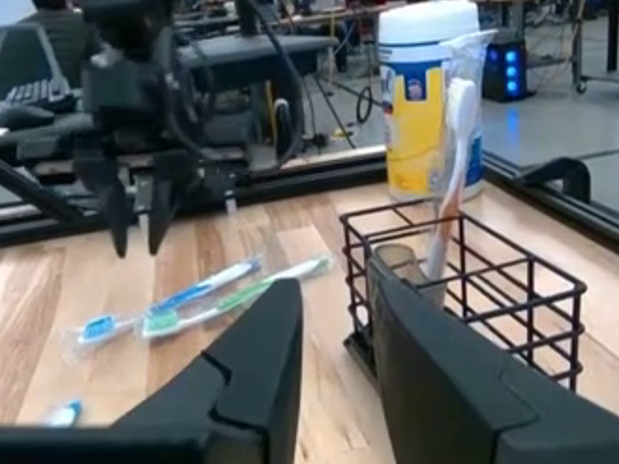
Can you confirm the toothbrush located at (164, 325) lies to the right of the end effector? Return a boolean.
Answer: False
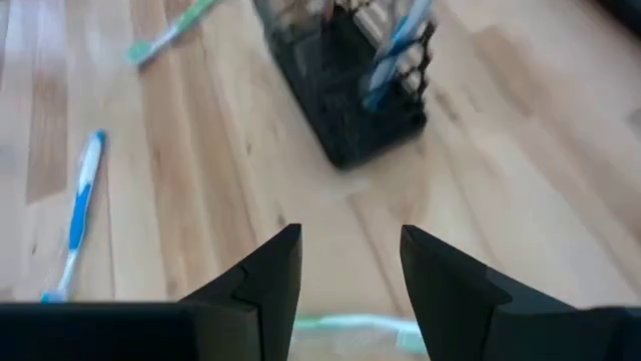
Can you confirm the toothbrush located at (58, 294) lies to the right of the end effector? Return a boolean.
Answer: False
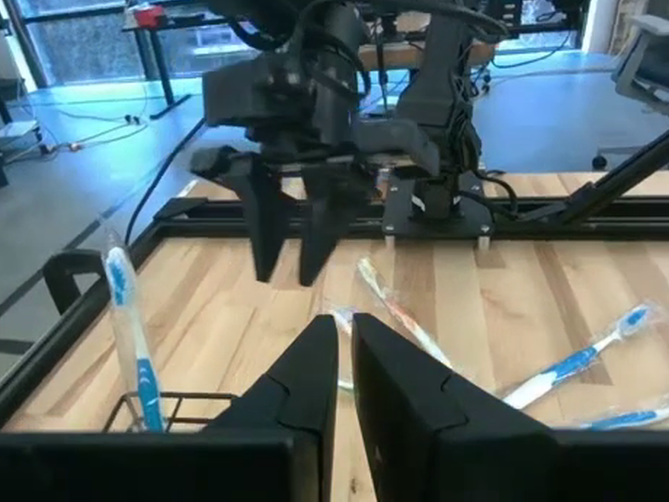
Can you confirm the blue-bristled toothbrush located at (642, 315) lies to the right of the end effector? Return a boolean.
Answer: True
